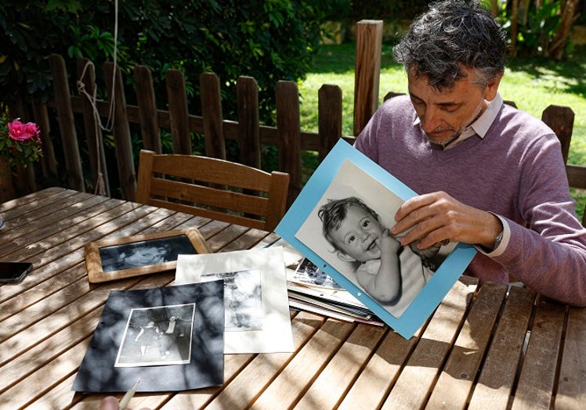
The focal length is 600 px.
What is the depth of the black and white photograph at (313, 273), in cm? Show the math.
Opposite edges: (287, 276), (342, 288)
Physical span: about 17.3 cm
Span in pixels = sqrt((342 - 287)^2 + (288 - 276)^2) = 56 px
Depth = focal length * physical span / span in pixels = 600 * 17.3 / 56 = 185.4 cm
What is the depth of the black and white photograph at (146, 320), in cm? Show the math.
Opposite edges: (73, 382), (223, 381)
Physical span: about 38.2 cm
Span in pixels = sqrt((223 - 73)^2 + (382 - 381)^2) = 150 px
Depth = focal length * physical span / span in pixels = 600 * 38.2 / 150 = 152.8 cm
